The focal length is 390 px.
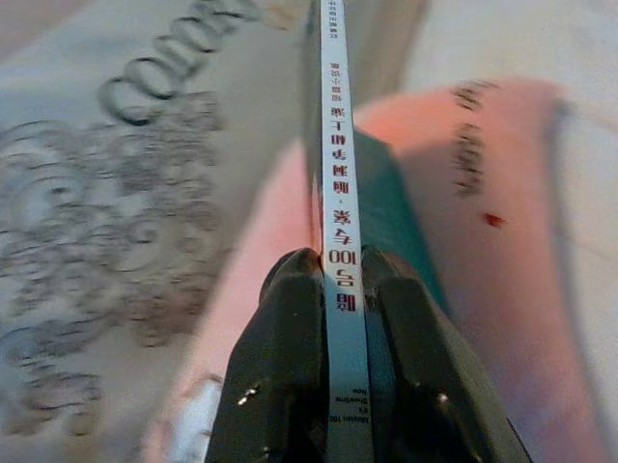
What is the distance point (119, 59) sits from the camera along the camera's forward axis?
1.432ft

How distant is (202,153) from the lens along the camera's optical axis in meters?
0.442

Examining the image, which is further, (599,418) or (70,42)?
(70,42)

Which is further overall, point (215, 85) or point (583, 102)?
point (215, 85)

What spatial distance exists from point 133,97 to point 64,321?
0.242 m

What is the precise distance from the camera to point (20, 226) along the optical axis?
1.096ft

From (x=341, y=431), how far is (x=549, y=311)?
214 millimetres

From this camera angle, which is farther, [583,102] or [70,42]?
[70,42]

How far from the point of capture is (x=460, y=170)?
0.831ft

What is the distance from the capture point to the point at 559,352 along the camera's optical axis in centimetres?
21.6

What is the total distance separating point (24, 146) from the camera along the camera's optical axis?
1.178 feet

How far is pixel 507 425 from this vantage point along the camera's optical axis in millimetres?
58

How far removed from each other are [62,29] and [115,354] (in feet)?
1.129

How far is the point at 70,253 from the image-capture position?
13.54 inches

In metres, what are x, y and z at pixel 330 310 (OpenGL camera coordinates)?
(0.005, -0.016, -0.079)

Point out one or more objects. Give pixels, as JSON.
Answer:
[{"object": "pink pillow", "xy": [502, 222]}]

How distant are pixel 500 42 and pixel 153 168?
1.358ft

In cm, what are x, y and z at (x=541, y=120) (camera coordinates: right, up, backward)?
(19.3, 9.0, -32.1)
